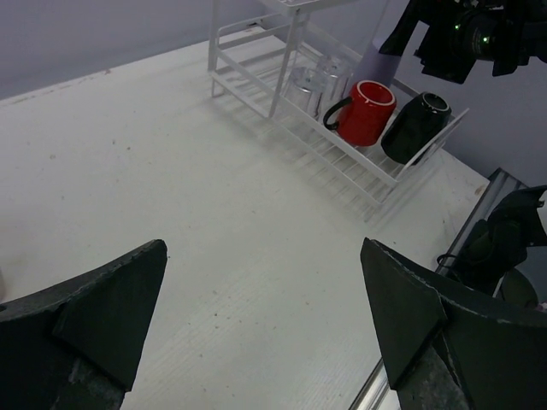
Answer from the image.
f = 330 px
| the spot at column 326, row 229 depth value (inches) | 21.1 |
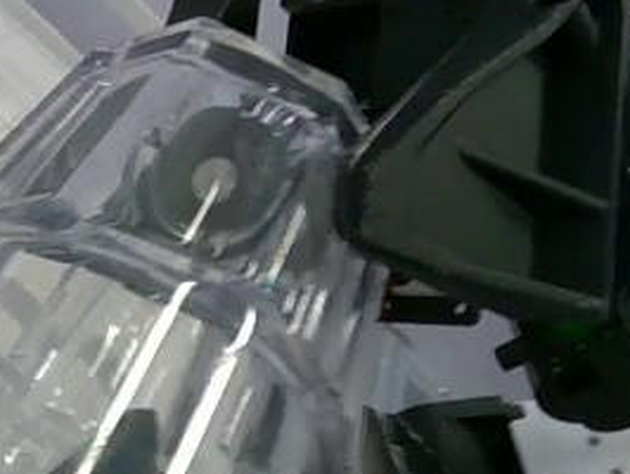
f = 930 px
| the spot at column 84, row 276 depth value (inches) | 4.8 |
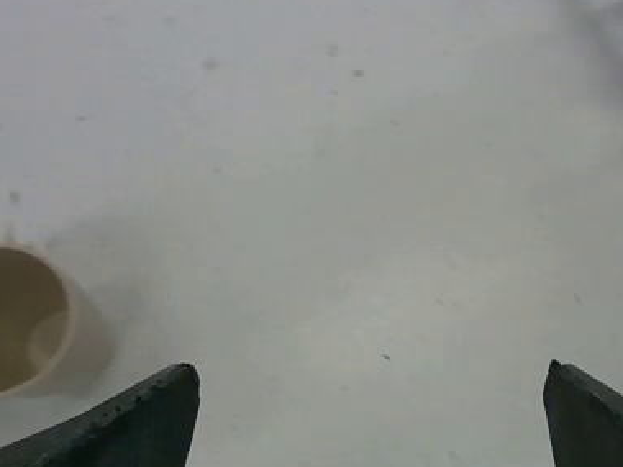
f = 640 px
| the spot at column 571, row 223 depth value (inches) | 18.1 |
